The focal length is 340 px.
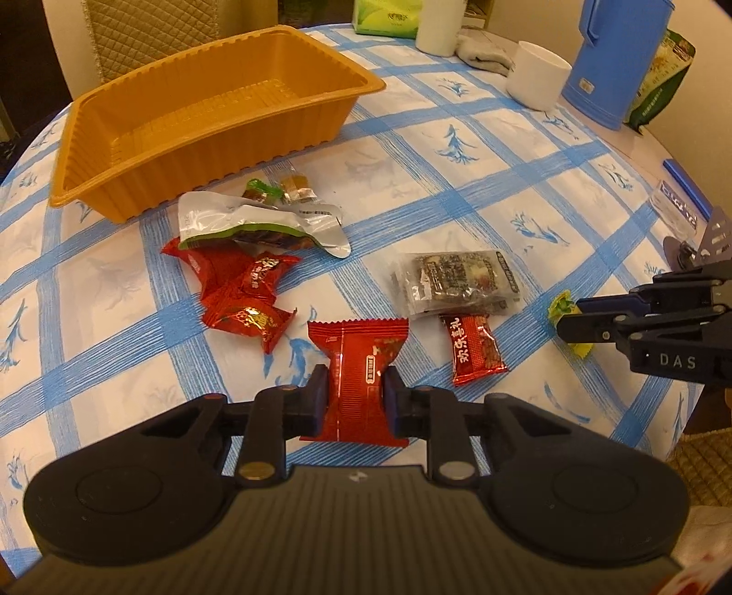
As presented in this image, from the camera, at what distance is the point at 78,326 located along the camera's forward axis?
0.184 m

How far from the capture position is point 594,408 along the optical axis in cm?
18.6

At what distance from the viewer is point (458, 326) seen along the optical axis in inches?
7.78

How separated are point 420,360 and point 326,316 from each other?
0.062 metres

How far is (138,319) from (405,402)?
0.612 feet

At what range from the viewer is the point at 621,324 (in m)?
0.147

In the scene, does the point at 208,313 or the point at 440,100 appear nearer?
the point at 208,313

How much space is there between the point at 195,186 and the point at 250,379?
168 mm

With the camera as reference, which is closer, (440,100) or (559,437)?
(559,437)

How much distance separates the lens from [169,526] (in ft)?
0.130

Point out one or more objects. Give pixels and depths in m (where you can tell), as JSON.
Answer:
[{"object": "green tissue pack", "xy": [387, 16], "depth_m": 0.450}, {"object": "empty orange tray", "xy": [137, 182], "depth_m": 0.202}, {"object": "clear grey packet", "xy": [457, 282]}, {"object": "silver pouch", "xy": [256, 219], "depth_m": 0.197}, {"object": "blue jug", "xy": [617, 60]}, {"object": "red snack packet", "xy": [359, 366], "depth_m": 0.151}]

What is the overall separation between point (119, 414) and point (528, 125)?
1.663ft

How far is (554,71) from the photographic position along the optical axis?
326 millimetres

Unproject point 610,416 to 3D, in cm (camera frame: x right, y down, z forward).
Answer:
(18.3, 9.1, 18.3)

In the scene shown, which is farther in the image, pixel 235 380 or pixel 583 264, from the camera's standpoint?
pixel 583 264

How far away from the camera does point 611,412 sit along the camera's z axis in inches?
7.29

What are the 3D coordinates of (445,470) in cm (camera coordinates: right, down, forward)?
(1.8, 3.6, 6.0)

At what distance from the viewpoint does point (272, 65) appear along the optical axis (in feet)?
1.123
